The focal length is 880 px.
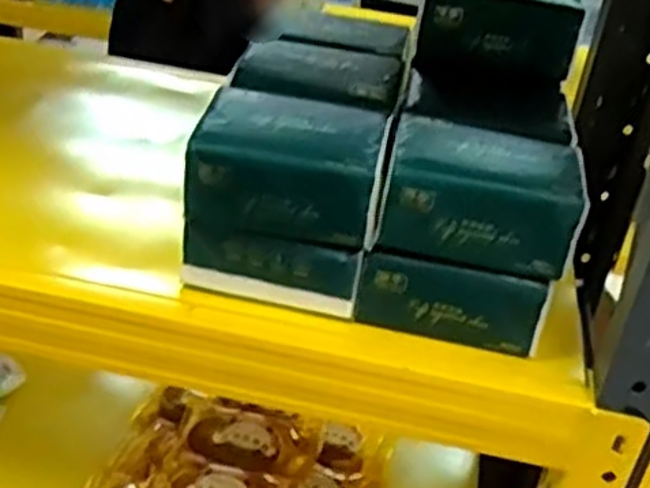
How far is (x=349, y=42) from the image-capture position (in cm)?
67.1

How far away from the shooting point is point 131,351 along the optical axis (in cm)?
59.9

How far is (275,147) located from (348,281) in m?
0.10

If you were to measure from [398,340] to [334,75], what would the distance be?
191 mm

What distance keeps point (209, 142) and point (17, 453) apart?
0.54 m

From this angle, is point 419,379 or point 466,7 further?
point 466,7

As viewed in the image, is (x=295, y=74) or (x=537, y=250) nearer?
(x=537, y=250)

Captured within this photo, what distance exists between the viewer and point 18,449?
0.93 metres

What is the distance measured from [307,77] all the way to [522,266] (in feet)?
0.66

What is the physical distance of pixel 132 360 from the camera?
0.61m

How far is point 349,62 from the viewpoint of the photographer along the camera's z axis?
0.64 meters

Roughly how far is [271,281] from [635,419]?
0.791ft

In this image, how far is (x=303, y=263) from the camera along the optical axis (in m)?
0.56

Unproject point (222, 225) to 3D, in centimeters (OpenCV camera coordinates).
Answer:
(-6.4, -1.2, 55.4)

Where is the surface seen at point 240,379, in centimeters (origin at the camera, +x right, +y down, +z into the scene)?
(-5.7, 9.2, 59.8)

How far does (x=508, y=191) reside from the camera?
51.8 centimetres

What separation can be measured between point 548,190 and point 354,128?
0.12 meters

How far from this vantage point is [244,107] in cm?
56.2

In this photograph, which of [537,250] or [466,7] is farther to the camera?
[466,7]

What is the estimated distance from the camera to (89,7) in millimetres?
1911

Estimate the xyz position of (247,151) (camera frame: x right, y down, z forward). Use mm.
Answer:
(-46, -55, 528)
